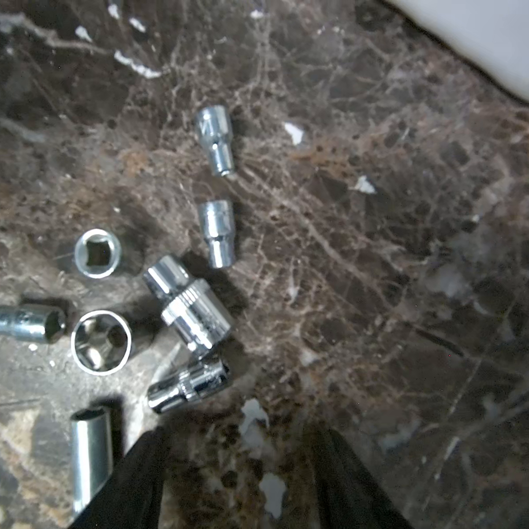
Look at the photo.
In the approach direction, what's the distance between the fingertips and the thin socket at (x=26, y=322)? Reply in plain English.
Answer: 0.011 m more.
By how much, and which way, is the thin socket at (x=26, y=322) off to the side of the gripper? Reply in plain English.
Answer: About 0.064 m left, I think.
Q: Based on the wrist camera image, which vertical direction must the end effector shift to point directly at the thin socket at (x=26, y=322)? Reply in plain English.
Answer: I'd say up.
